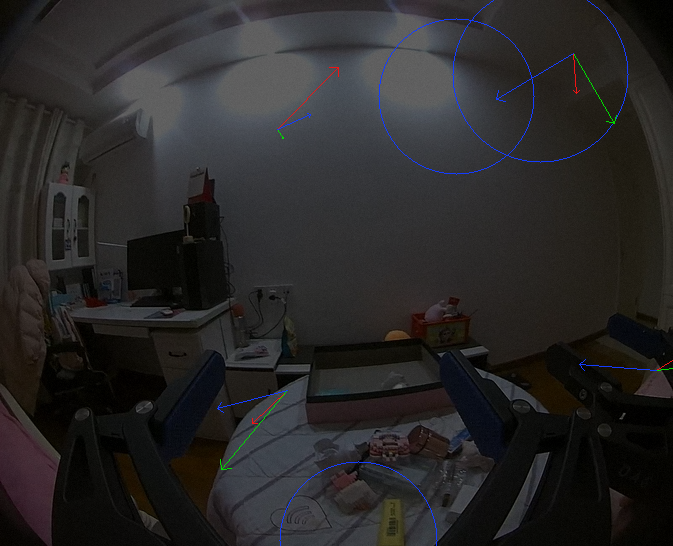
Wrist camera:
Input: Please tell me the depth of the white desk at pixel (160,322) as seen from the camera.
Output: About 1.03m.
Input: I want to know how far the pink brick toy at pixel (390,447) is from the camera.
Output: About 0.26m.
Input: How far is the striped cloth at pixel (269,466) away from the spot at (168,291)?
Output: About 1.54m.
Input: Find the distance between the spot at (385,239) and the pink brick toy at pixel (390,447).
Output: About 1.34m.
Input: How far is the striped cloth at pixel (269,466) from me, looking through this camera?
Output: About 0.28m.
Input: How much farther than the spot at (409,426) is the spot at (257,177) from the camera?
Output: About 1.12m.
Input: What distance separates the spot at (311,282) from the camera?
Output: About 1.54m.
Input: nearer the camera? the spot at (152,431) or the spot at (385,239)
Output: The spot at (152,431).
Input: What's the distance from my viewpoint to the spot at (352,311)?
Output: About 1.56m.
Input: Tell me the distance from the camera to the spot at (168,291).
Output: About 1.46m.
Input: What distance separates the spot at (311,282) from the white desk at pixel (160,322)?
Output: About 0.88m.
